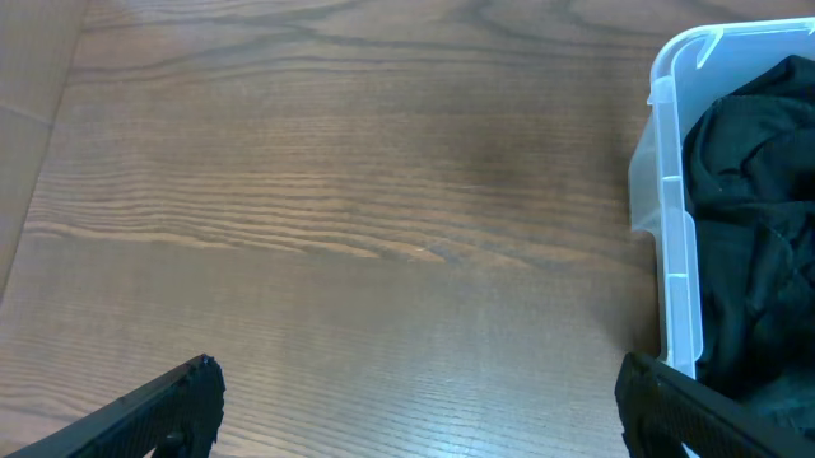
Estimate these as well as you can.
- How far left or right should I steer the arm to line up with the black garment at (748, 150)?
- Right: 20.9 centimetres
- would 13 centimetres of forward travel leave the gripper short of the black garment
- Yes
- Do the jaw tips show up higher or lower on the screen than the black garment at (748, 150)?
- Lower
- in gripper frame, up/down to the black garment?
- Up: 0.5 centimetres
